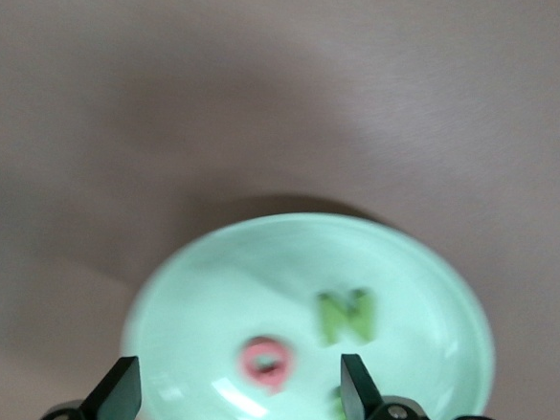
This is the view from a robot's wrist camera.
Prompt: How far must the fingertips go to be at the mint green plate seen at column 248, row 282? A rough figure will do.
Response: 6 centimetres

